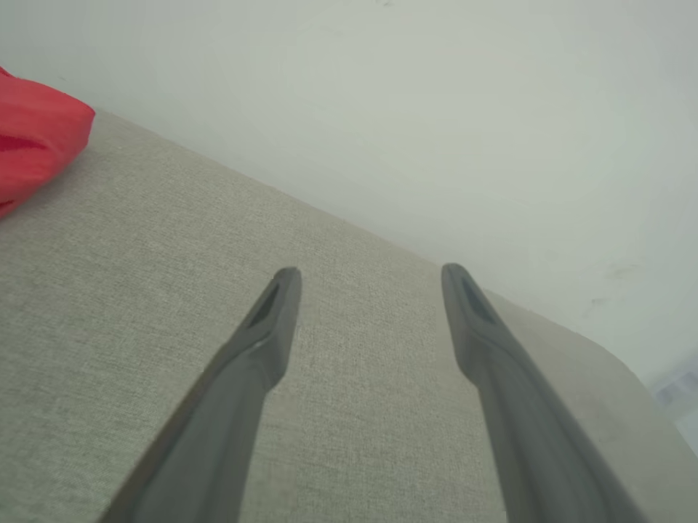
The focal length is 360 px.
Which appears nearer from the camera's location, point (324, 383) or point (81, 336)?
point (81, 336)

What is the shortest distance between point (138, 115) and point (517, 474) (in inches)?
27.01

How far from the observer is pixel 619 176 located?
0.62 meters

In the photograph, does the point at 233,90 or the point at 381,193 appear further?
the point at 381,193

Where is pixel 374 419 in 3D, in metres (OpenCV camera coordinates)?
(0.018, 0.111, 0.252)

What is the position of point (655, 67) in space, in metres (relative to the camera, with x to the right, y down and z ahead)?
(0.506, -0.322, 0.510)

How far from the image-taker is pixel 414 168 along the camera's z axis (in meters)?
0.62

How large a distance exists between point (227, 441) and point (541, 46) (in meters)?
0.65

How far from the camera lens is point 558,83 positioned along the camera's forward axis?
532 mm

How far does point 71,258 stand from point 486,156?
58.2cm

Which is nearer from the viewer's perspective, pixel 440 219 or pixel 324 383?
pixel 324 383

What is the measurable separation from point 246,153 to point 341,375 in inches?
18.15

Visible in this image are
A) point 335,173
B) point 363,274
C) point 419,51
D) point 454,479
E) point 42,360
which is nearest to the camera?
point 42,360

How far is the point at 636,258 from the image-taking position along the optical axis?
72.2 cm

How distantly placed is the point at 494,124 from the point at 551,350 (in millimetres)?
374

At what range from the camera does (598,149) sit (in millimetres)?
591

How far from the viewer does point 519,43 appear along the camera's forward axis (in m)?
0.50

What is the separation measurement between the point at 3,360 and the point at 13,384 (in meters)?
0.01

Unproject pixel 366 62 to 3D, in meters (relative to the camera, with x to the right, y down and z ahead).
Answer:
(0.026, -0.302, 0.525)

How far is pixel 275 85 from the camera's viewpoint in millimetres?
547

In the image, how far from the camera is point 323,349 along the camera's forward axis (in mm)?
278

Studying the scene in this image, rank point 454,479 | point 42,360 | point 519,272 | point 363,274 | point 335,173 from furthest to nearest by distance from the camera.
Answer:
point 519,272 > point 335,173 > point 363,274 > point 454,479 > point 42,360

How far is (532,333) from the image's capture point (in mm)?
488
